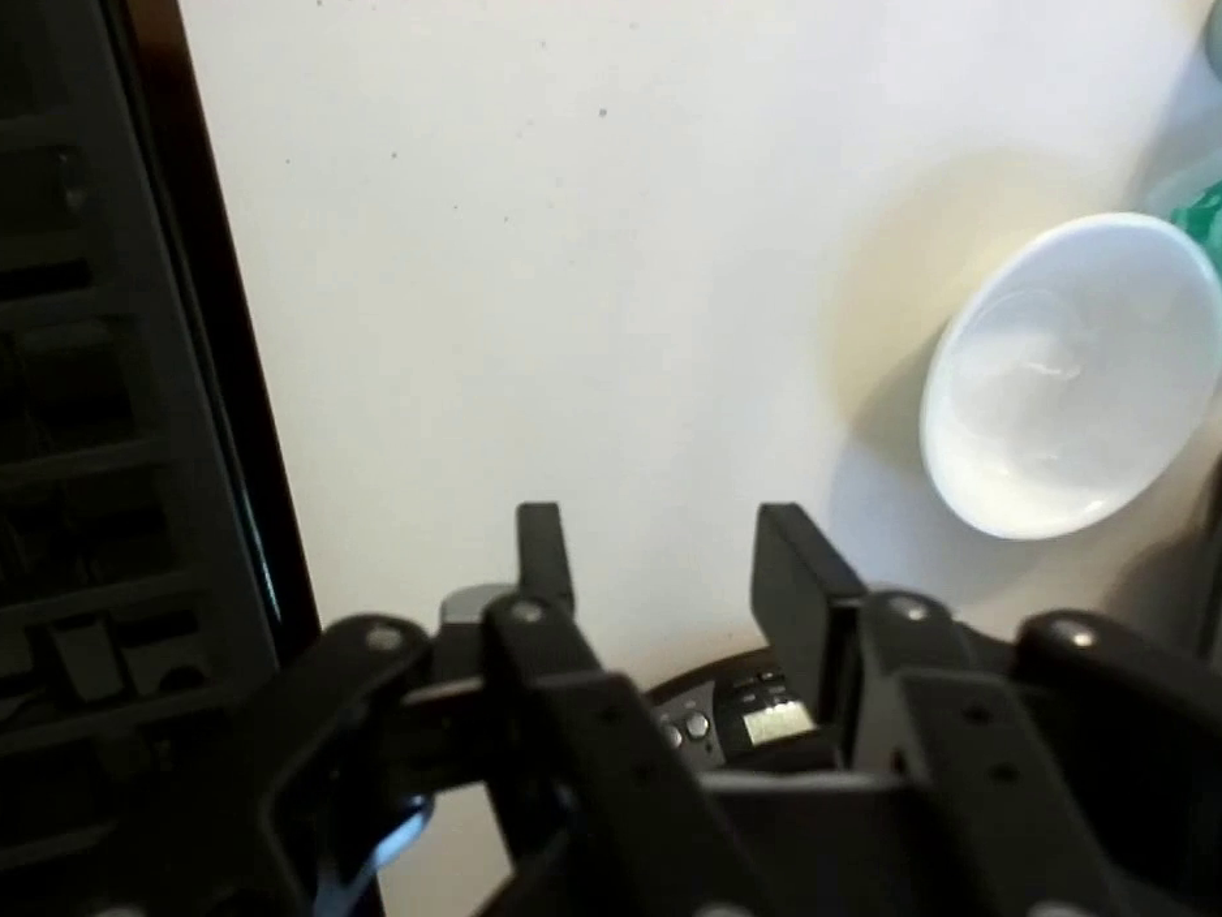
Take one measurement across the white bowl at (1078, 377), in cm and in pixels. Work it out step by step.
Physical size ≈ 13.5 cm
Edges: (953, 514), (1193, 240)
Size in pixels = √((1193 − 953)² + (514 − 240)²) = 364 px
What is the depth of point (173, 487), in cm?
32.8
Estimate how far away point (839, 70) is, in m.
0.35
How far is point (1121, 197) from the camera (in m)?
0.39
